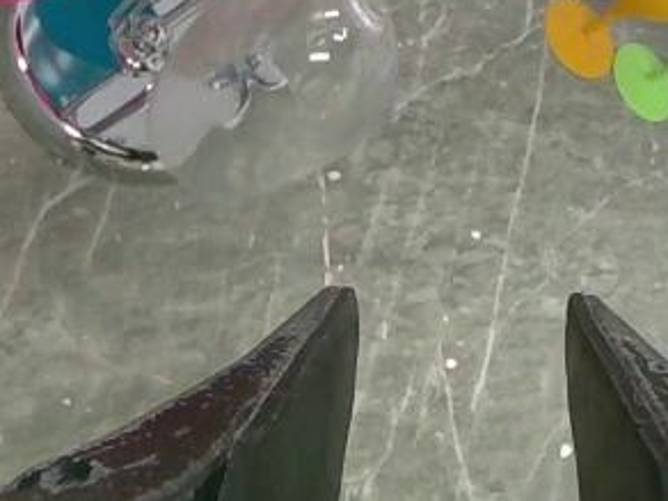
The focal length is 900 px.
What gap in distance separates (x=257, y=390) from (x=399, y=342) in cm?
46.3

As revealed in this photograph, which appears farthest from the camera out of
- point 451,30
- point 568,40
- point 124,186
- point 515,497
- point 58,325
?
point 568,40

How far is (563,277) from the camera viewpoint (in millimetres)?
643

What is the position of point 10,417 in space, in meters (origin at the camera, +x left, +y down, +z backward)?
(0.150, 0.078, -0.453)

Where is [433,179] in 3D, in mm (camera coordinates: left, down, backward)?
(-69, -49, -610)

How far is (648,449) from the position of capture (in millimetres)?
90

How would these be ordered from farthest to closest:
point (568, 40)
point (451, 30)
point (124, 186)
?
point (568, 40)
point (451, 30)
point (124, 186)

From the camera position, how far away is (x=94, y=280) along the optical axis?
48.8 cm

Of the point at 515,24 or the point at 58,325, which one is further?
the point at 515,24

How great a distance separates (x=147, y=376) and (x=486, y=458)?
8.66 inches

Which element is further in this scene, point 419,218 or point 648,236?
point 648,236

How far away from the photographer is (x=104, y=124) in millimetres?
492

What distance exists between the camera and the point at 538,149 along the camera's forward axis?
668 mm

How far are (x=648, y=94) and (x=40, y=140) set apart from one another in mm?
503

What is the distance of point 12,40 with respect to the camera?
48.4 centimetres

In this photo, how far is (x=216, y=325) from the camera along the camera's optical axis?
0.511 meters

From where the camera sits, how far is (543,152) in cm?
66.8

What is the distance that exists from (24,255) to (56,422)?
0.277 feet

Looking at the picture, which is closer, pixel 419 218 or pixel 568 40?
pixel 419 218

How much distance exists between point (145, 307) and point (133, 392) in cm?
4.5

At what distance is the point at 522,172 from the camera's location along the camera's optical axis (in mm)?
653

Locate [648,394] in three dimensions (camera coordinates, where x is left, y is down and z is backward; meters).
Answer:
(-0.036, 0.017, -0.100)

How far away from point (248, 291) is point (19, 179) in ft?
0.438
